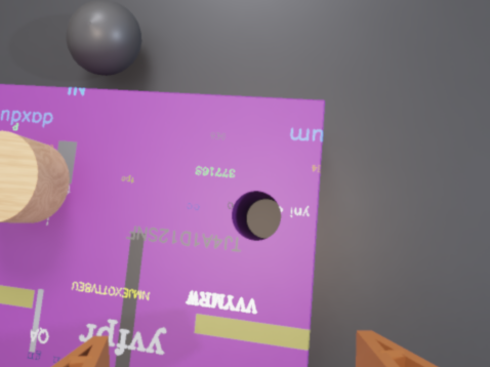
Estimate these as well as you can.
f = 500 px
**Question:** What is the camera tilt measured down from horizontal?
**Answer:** approx. 82°

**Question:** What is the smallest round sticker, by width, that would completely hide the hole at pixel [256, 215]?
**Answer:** approx. 2.1 centimetres

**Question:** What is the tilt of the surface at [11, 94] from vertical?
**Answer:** approx. 90°

